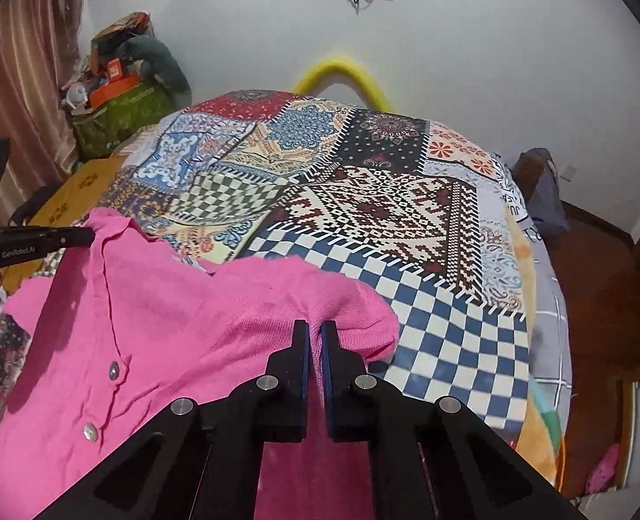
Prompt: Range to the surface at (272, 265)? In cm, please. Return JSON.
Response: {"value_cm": 18.1}

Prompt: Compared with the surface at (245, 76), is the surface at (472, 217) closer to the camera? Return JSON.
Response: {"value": true}

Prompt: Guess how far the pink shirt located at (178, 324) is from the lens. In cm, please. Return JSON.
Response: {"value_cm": 15.8}

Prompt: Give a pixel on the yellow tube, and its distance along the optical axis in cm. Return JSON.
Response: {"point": [342, 65], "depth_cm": 98.1}

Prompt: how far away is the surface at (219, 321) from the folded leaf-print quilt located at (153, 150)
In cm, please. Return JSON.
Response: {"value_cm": null}

